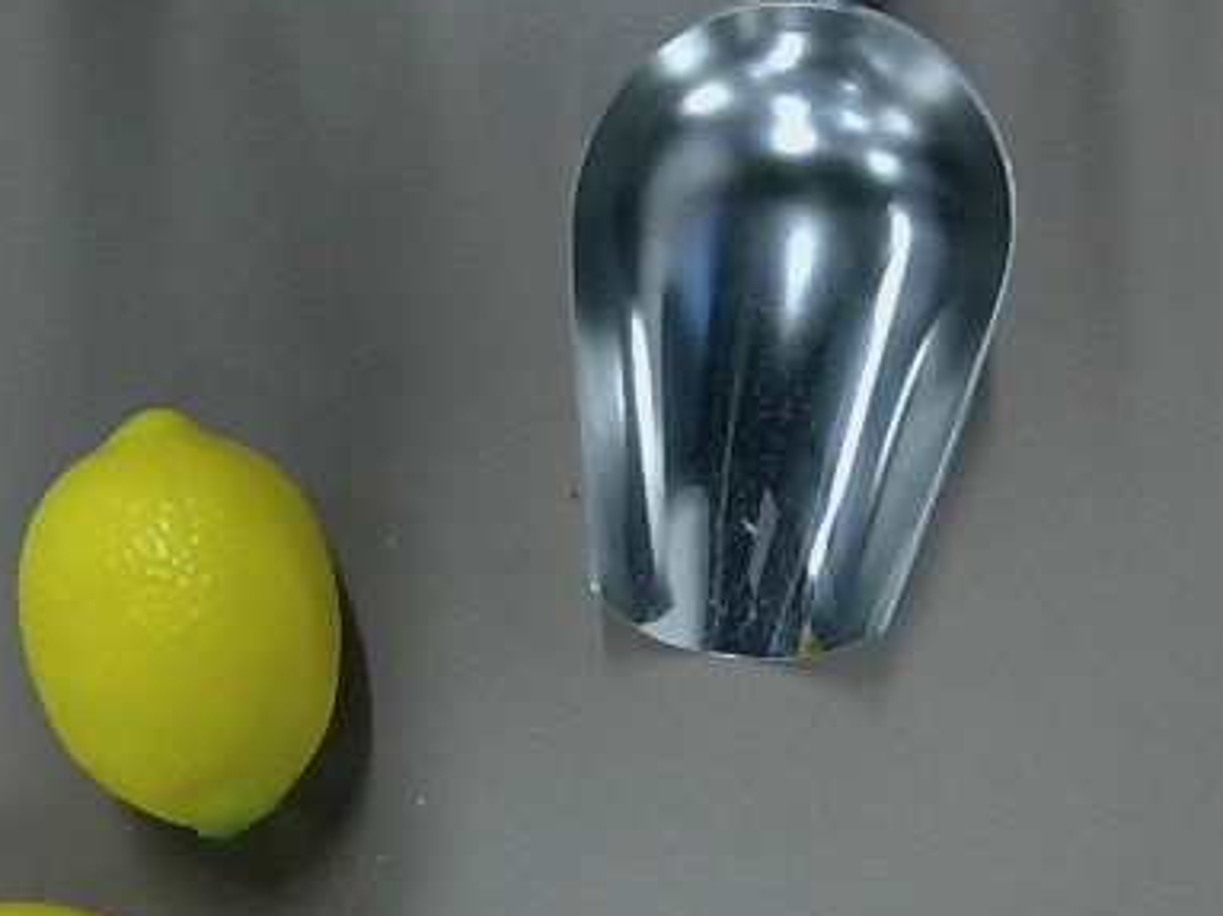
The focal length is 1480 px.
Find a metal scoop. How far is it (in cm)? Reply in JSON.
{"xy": [796, 183], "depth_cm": 32.5}
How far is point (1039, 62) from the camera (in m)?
0.364
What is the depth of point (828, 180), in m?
0.325
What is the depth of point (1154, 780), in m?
0.370
